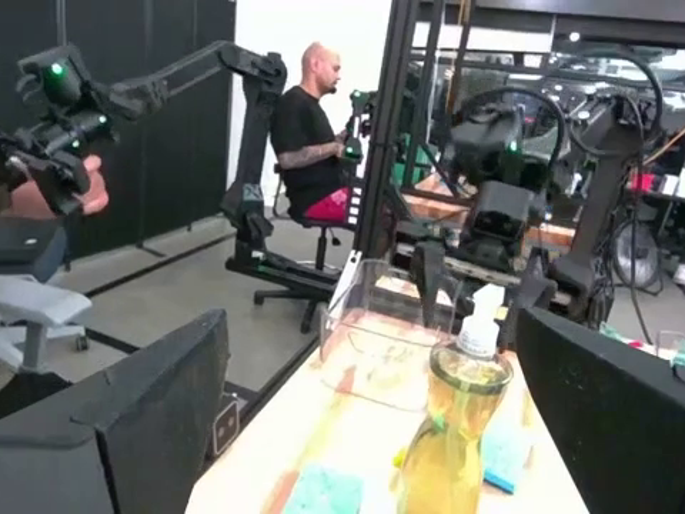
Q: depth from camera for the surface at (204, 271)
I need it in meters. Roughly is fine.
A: Approximately 3.07 metres.
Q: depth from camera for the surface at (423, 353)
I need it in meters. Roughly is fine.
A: Approximately 0.57 metres.
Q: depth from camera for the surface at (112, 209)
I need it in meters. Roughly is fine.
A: Approximately 2.93 metres.
